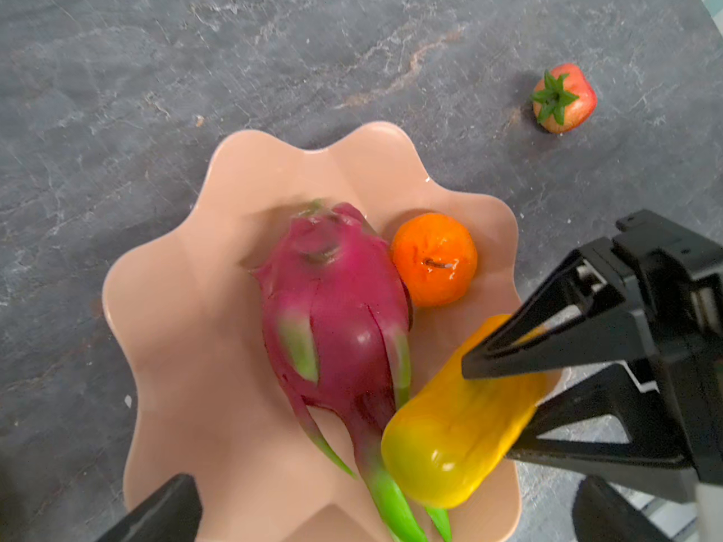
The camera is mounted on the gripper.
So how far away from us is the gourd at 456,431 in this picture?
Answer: 0.161 m.
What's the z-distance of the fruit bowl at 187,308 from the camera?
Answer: 0.217 m.
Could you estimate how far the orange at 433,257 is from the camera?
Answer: 0.234 m.
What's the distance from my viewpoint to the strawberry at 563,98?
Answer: 0.337 m.
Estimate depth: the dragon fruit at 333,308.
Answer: 0.183 m.
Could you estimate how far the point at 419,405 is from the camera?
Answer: 0.171 m.
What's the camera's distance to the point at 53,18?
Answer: 0.293 m.
